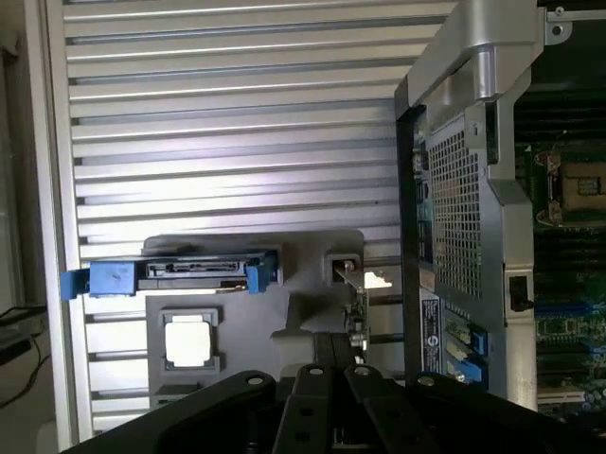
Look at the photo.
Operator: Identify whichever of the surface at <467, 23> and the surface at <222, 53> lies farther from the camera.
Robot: the surface at <222, 53>
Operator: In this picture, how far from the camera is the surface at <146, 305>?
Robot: 37.1cm
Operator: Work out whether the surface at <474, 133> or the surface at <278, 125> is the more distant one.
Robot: the surface at <278, 125>
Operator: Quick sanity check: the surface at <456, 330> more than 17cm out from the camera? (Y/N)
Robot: Y
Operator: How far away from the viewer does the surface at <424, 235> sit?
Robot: 33.7cm
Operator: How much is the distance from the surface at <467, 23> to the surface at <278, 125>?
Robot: 20.3cm
